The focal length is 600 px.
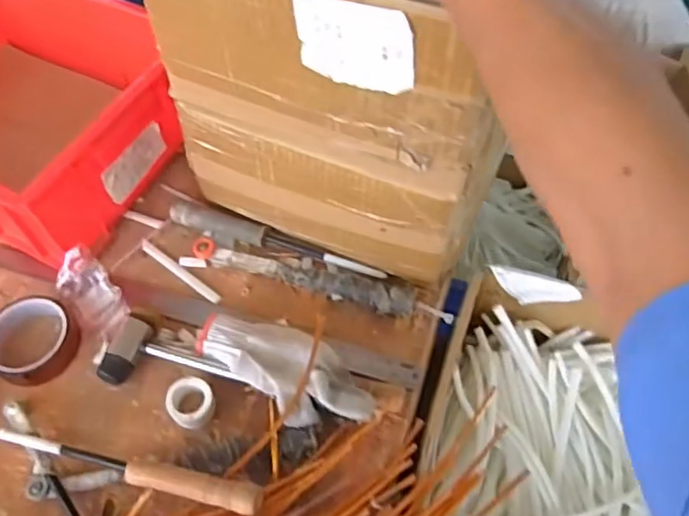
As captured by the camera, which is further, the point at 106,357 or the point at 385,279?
the point at 385,279

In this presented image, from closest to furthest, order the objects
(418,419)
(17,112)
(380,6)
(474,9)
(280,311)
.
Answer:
1. (474,9)
2. (380,6)
3. (418,419)
4. (280,311)
5. (17,112)

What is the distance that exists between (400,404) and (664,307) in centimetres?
39.3

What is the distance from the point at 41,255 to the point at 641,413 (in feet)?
2.228

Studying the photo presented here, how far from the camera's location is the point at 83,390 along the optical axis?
62.3cm

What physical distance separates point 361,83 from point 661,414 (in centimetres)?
32.8

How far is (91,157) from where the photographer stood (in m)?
0.638

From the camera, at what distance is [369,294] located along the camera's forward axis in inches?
25.60

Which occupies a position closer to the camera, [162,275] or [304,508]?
[304,508]

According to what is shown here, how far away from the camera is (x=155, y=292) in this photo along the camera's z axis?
28.48 inches

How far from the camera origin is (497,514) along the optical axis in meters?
0.623

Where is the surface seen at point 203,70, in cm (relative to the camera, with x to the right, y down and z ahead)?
(-12.8, -17.0, 53.4)

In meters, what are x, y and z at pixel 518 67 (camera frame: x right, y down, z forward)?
(0.081, -0.089, 0.282)

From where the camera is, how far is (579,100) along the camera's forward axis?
0.256m

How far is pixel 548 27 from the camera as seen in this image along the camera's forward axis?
279 mm

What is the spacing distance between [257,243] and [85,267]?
0.656 ft

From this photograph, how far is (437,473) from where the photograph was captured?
0.576 meters

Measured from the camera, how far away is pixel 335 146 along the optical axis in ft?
1.762

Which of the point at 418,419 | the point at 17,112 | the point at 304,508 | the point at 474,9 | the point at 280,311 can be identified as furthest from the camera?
the point at 17,112

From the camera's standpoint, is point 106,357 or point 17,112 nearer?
point 106,357

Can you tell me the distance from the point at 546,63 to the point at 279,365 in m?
0.400

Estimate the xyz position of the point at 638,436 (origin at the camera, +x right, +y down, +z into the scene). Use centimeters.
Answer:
(10.5, 6.4, 21.9)

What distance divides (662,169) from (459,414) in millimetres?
486
